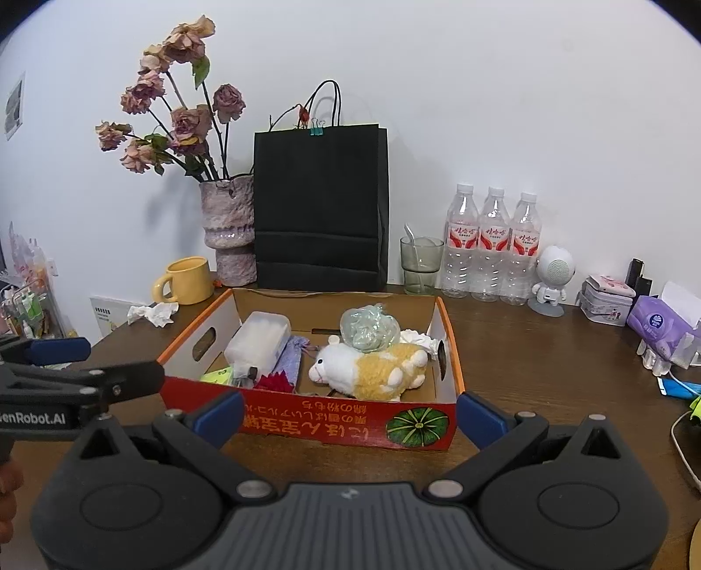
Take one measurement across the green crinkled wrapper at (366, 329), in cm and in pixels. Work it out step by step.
True size ≈ 7.5 cm
Opposite edges: (341, 335), (398, 323)
Apparent size = √((398 − 341)² + (335 − 323)²) = 58 px
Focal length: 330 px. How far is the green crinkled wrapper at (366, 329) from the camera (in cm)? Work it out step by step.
Depth = focal length × true size ÷ apparent size = 330 × 7.5 ÷ 58 = 42.7 cm
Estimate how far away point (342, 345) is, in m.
0.394
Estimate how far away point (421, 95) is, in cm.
51.5
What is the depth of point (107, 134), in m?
0.469
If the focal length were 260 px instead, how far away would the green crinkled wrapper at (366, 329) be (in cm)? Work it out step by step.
Depth = focal length × true size ÷ apparent size = 260 × 7.5 ÷ 58 = 33.6 cm
